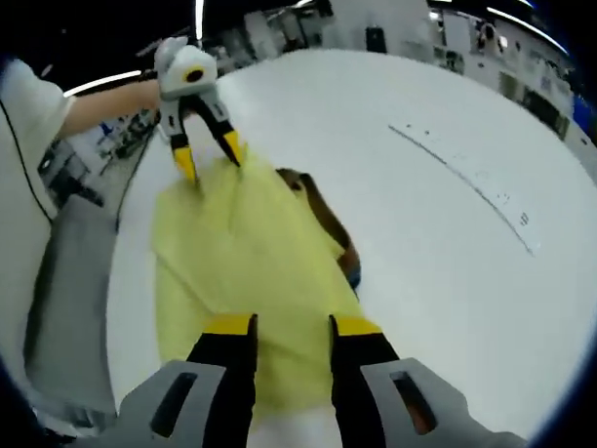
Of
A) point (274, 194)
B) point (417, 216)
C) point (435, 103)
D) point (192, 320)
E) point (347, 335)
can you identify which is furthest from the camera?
point (435, 103)

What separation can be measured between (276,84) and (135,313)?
775mm

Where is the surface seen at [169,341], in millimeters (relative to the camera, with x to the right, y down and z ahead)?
(-129, 118, 154)

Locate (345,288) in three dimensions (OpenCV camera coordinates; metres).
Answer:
(0.037, 0.050, 0.154)

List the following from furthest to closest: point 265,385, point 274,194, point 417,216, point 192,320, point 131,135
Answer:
point 131,135 → point 274,194 → point 417,216 → point 192,320 → point 265,385

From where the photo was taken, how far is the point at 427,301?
14.2cm

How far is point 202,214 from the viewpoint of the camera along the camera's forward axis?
24.2 cm

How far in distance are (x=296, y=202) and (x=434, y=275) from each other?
6.25 inches

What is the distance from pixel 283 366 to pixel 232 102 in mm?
753

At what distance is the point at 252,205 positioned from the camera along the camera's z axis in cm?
23.1

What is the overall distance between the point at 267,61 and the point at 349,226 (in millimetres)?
1718

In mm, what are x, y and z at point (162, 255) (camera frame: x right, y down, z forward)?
(-169, 39, 217)

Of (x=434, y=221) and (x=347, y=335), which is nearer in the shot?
(x=347, y=335)

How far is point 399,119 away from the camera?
307 mm

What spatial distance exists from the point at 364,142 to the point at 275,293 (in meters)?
0.249

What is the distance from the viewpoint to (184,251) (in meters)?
0.212

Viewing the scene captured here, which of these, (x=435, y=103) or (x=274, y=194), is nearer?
(x=274, y=194)

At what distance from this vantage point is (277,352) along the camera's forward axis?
0.136 meters

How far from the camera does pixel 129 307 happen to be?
207 millimetres

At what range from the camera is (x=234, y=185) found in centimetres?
25.9

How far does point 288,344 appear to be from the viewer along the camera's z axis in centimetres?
13.8

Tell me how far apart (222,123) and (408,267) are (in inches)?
10.82

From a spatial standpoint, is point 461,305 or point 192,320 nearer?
point 461,305
